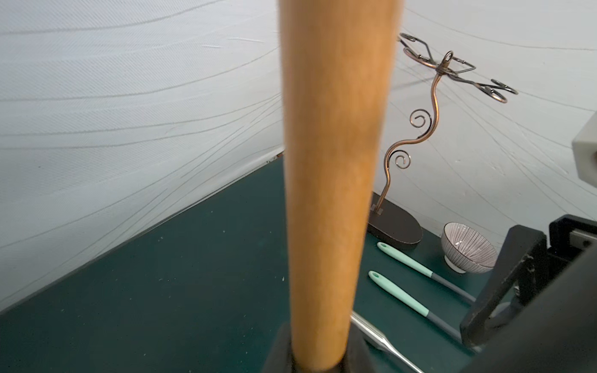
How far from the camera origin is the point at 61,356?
0.31 meters

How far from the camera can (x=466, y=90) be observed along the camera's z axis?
1.827 feet

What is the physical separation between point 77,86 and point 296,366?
337mm

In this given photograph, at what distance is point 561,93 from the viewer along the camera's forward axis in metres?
0.48

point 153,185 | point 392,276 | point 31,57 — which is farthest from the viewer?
point 392,276

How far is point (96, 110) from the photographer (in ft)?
1.05

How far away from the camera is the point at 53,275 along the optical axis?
0.37m

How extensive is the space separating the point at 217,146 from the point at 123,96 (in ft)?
0.65

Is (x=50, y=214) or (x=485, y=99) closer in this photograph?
(x=50, y=214)

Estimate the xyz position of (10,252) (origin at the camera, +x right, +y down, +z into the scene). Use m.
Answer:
(-0.296, 0.063, 0.317)

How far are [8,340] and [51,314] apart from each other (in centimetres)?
3.5

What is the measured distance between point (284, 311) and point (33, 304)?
0.929 feet

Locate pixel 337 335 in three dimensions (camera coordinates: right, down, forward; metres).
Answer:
(0.010, 0.033, 0.069)

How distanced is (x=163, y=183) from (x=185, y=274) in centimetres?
13.7

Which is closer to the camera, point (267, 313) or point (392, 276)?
point (267, 313)

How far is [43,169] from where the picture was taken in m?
0.31

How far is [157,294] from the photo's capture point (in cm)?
38.2

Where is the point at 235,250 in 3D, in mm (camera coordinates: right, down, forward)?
(-98, 95, 465)

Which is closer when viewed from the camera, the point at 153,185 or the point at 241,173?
the point at 153,185

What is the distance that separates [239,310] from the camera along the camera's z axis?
393 mm

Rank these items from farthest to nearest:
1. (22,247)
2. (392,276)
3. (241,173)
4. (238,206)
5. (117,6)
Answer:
(241,173), (238,206), (392,276), (22,247), (117,6)

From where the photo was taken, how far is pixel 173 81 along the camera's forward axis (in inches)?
15.13

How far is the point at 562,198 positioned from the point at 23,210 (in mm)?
842
